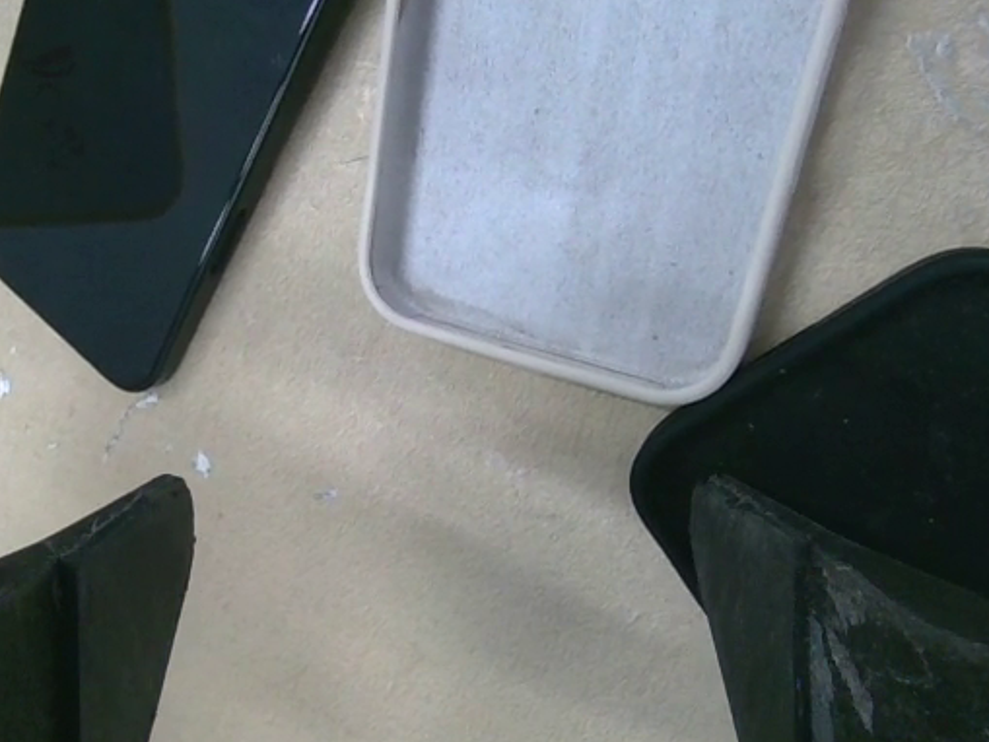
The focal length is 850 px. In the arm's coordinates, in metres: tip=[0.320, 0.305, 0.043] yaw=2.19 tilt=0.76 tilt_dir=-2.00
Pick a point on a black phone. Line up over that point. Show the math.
Black phone: at (179, 22)
Going straight down, the gripper lands at: (507, 445)
Error right in the image: about -0.069 m
Error up in the image: about 0.086 m
Image right, in the arm's axes = (cos(yaw), sin(yaw)) = (cos(2.19), sin(2.19)) = (-0.580, 0.814)
Image up, in the arm's axes = (-sin(yaw), cos(yaw)) = (-0.814, -0.580)
Move = error right * image right + error up * image up = -0.069 * (-0.580, 0.814) + 0.086 * (-0.814, -0.580) = (-0.030, -0.106) m
Target = tip + move = (0.320, 0.305) + (-0.030, -0.106) = (0.290, 0.199) m
Length of the move = sqrt((-0.030)^2 + (-0.106)^2) = 0.110 m
Lined up to begin with (within 0.02 m)? 0.110 >= 0.02, so no
